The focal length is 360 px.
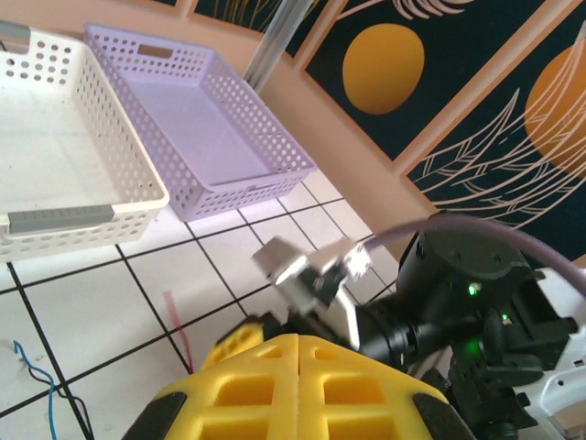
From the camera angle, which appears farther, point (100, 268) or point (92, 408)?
point (100, 268)

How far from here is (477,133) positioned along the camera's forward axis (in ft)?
2.176

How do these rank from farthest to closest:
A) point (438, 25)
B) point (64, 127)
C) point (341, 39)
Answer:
point (341, 39), point (438, 25), point (64, 127)

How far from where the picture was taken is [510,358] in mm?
268

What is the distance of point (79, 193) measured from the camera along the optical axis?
16.63 inches

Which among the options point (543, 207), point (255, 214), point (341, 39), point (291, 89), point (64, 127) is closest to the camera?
point (64, 127)

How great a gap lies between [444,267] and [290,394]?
0.616 feet

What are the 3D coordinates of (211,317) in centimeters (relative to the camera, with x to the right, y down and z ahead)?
(-9.3, 11.0, 41.8)

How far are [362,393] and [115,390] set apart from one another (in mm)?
319

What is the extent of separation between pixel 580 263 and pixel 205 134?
682mm

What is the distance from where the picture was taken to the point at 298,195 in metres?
0.689

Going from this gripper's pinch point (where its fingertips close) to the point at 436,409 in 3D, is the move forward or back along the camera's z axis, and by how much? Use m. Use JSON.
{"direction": "back", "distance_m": 0.034}

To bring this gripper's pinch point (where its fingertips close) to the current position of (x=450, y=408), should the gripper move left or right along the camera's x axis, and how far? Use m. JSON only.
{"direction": "right", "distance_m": 0.026}

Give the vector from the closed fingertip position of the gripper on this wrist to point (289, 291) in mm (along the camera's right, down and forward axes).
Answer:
(-2, 7, 123)

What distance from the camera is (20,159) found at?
409 millimetres

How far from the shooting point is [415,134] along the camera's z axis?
2.398 feet

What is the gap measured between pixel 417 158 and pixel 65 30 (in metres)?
0.661

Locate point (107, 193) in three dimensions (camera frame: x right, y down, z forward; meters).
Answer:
(-0.226, -0.035, 0.444)

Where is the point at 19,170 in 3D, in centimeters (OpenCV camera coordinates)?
(-30.3, -5.7, 39.9)

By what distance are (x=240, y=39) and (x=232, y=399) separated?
873mm

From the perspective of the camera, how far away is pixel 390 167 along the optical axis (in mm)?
775

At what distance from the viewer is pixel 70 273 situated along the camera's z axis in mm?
361

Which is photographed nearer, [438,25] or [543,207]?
[543,207]

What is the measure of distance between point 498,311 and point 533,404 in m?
0.186

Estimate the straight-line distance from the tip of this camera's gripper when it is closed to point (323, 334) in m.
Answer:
0.158

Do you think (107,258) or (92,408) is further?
(107,258)

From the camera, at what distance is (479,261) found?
0.227m
